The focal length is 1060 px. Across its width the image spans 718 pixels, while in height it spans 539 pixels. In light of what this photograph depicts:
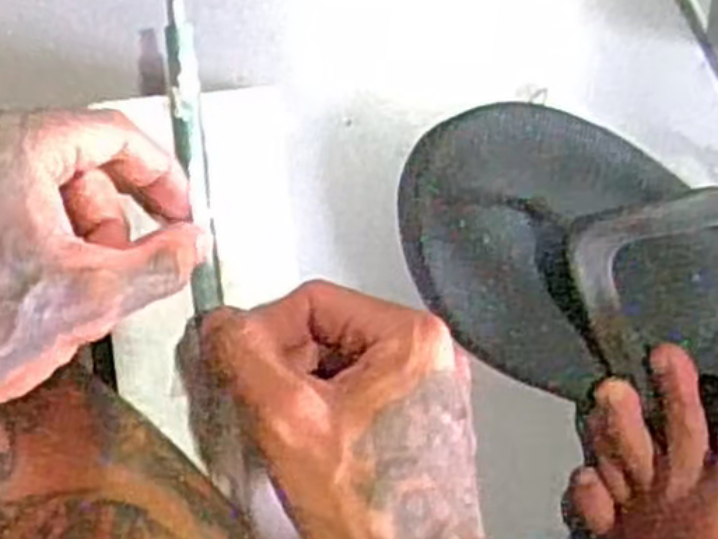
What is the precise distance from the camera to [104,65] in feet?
1.386

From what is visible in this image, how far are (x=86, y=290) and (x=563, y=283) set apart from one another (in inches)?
8.03

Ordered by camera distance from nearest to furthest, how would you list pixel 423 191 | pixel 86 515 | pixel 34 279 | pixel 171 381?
pixel 34 279, pixel 86 515, pixel 171 381, pixel 423 191

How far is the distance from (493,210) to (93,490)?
0.195 m

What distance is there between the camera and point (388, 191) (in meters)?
0.445

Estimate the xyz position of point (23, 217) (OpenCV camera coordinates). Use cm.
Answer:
(-10.0, -1.5, 31.2)

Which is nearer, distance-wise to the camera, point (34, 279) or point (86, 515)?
point (34, 279)

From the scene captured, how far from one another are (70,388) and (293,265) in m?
0.103

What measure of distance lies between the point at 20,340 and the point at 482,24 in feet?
0.785

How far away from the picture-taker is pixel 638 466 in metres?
0.445

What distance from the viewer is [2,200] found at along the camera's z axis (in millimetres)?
307

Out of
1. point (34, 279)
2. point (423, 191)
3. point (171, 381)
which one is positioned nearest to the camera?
point (34, 279)

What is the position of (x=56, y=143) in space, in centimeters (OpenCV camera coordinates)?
(-9.4, -3.9, 32.5)

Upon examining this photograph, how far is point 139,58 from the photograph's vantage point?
42.5 cm

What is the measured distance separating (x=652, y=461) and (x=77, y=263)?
0.826 feet

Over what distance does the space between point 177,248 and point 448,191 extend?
0.133 m

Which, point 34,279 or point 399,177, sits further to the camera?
point 399,177

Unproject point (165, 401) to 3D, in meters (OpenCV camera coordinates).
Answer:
(-0.074, 0.050, 0.402)

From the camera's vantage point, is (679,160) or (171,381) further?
(679,160)

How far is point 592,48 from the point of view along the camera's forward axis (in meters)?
0.453

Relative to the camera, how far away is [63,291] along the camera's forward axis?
318mm

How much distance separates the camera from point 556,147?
434mm

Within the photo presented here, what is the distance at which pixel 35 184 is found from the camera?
1.036 ft
